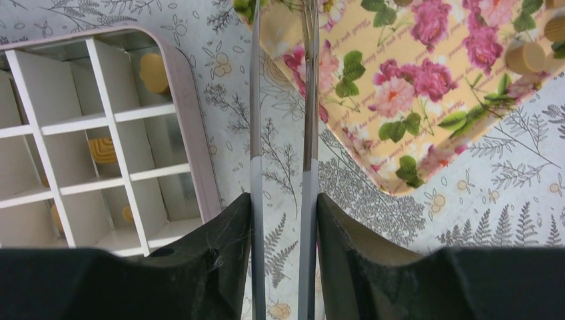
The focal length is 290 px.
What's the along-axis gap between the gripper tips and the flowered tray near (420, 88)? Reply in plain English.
4.5 in from the fingertips.

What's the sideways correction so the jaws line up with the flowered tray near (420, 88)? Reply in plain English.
Estimate: 4.4 in to the right.

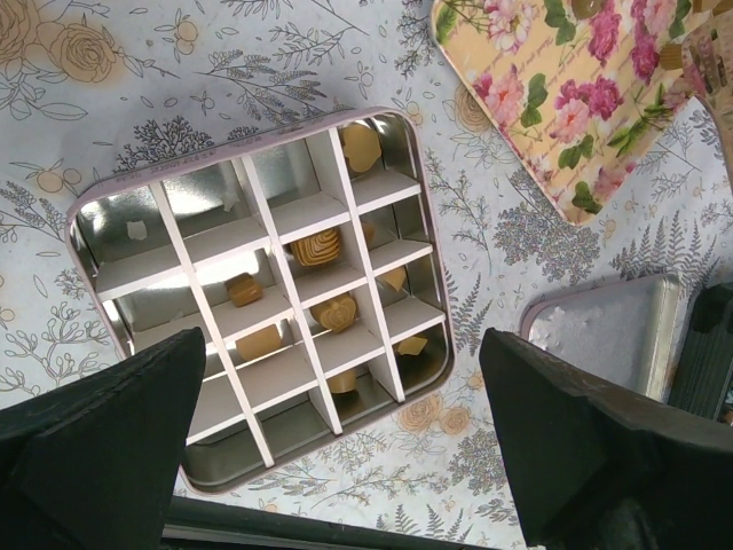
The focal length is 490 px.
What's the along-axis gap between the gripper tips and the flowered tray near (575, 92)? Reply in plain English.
10.1 in from the fingertips.

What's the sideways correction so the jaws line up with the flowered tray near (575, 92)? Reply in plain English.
Estimate: 6.6 in to the right.

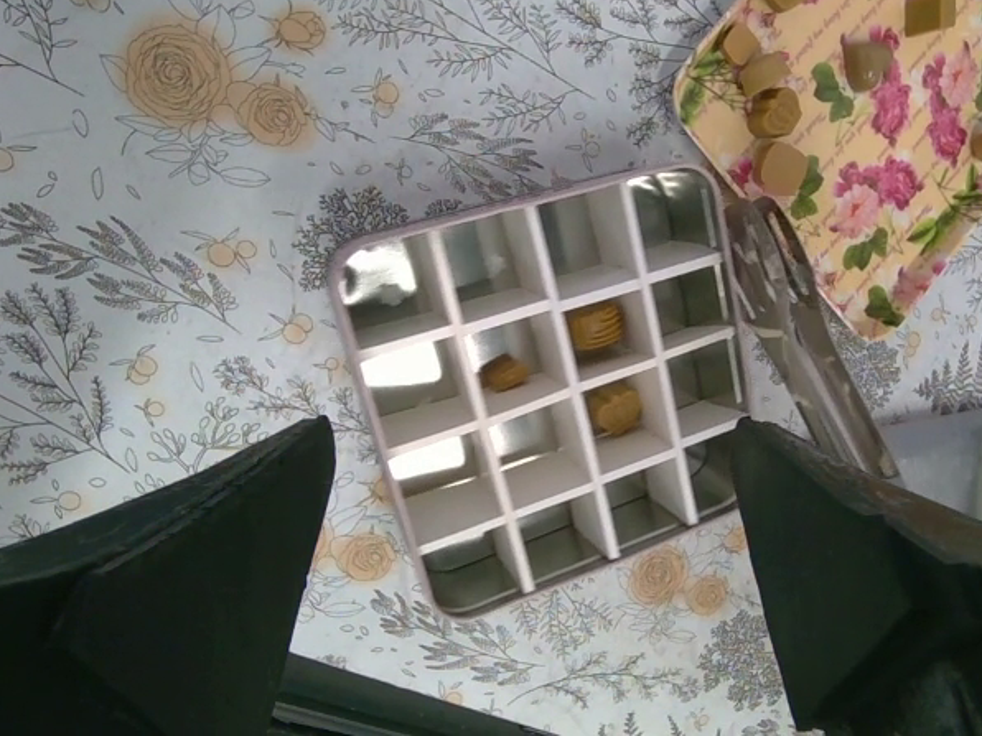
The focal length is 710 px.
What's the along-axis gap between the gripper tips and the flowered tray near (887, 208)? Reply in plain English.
10.4 in from the fingertips.

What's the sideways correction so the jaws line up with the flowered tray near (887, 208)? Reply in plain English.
Estimate: 8.4 in to the right.

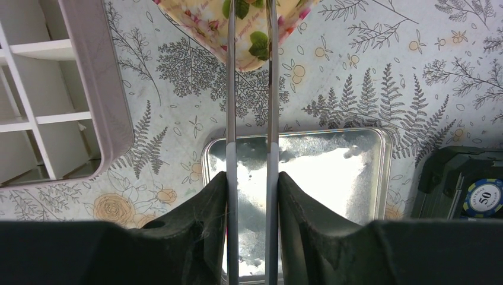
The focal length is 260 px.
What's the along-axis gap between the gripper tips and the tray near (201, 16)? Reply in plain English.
5.3 in from the fingertips.

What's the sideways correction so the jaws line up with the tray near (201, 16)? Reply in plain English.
Estimate: 1.7 in to the left.

